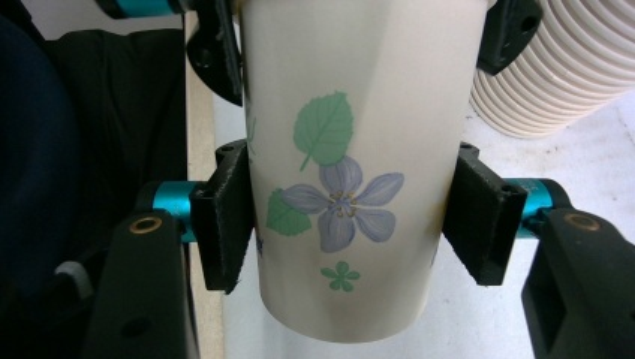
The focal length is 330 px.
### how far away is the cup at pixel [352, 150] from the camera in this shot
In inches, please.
approx. 2.3 inches

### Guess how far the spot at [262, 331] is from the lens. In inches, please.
approx. 6.0 inches

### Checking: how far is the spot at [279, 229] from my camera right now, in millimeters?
approx. 71 millimeters

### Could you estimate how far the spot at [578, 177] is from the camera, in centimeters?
approx. 19.6 centimeters

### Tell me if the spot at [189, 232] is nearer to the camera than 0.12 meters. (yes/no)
yes

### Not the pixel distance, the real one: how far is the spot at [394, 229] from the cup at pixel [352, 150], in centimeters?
approx. 2.0 centimeters

